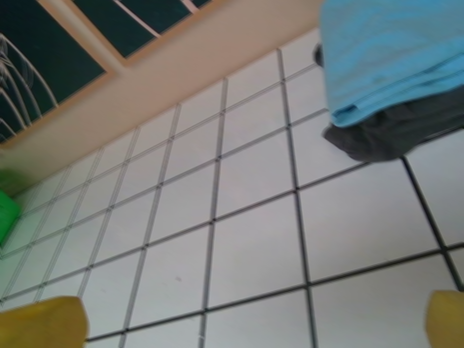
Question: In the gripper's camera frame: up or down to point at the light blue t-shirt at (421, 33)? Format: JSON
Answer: {"result": "up"}

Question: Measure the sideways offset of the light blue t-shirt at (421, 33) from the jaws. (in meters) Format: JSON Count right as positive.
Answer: {"right_m": 0.145}

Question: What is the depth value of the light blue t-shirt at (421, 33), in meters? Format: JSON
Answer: {"result_m": 0.288}

